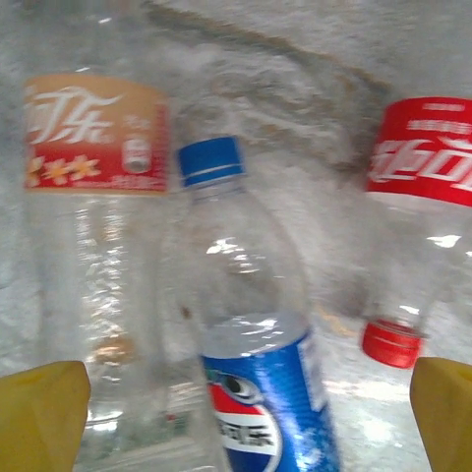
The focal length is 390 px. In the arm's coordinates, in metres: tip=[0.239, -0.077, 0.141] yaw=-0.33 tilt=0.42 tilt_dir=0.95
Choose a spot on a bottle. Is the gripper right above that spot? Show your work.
Bottle: at (243, 287)
Where the gripper would land: (225, 308)
Offset right in the image ~ 0.008 m
Offset up in the image ~ 0.009 m
Image right, in the arm's axes = (cos(yaw), sin(yaw)) = (cos(-0.33), sin(-0.33)) = (0.946, -0.324)
Image up, in the arm's axes = (-sin(yaw), cos(yaw)) = (0.324, 0.946)
Move = offset right * image right + offset up * image up = 0.008 * (0.946, -0.324) + 0.009 * (0.324, 0.946) = (0.010, 0.006) m
Target = tip + move = (0.239, -0.077) + (0.010, 0.006) = (0.249, -0.071) m
Distance to move = sqrt(0.010**2 + 0.006**2) = 0.012 m
Lined up (within 0.02 m)? 0.012 < 0.02, so yes
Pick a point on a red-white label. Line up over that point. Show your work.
Red-white label: at (444, 147)
Where the gripper would land: (225, 308)
Offset right in the image ~ 0.096 m
Offset up in the image ~ 0.070 m
Image right, in the arm's axes = (cos(yaw), sin(yaw)) = (cos(-0.33), sin(-0.33)) = (0.946, -0.324)
Image up, in the arm's axes = (-sin(yaw), cos(yaw)) = (0.324, 0.946)
Move = offset right * image right + offset up * image up = 0.096 * (0.946, -0.324) + 0.070 * (0.324, 0.946) = (0.113, 0.035) m
Target = tip + move = (0.239, -0.077) + (0.113, 0.035) = (0.352, -0.042) m
Distance to move = sqrt(0.113**2 + 0.035**2) = 0.118 m
Lined up before moving (within 0.02 m)? 0.118 >= 0.02, so no
